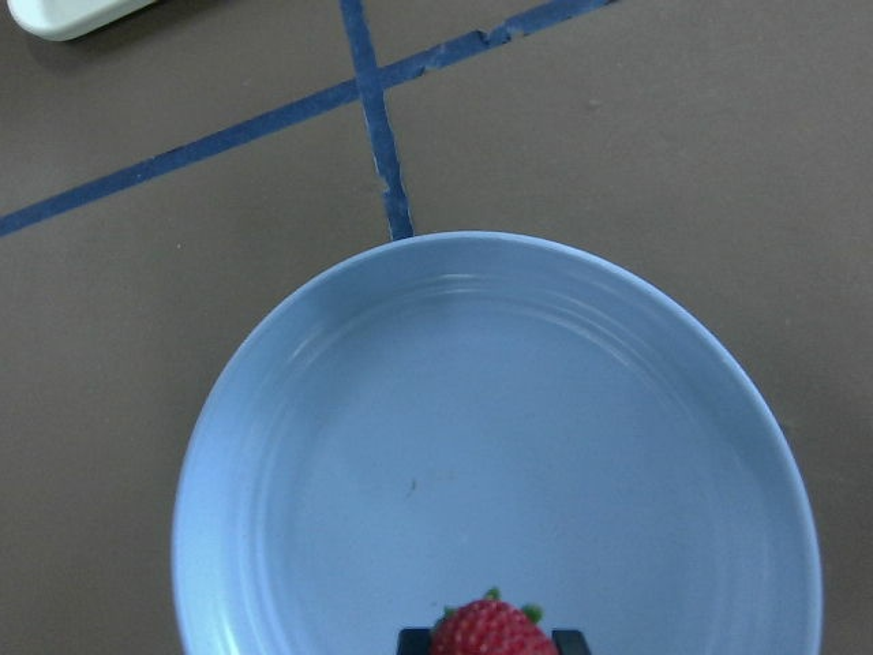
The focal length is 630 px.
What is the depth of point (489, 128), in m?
0.24
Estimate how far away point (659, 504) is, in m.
0.20
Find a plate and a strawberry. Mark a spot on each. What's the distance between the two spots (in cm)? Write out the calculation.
Plate: at (471, 412), depth ≈ 21.9 cm
Strawberry: at (486, 627), depth ≈ 14.0 cm
Difference in the image plane ≈ 3.6 cm
Depth difference = 21.9 − 14.0 = 7.9 cm
Total distance = √(difference in the image plane² + depth difference²) = √(3.6² + 7.9²) = 8.7 cm
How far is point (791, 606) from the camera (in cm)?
17.7
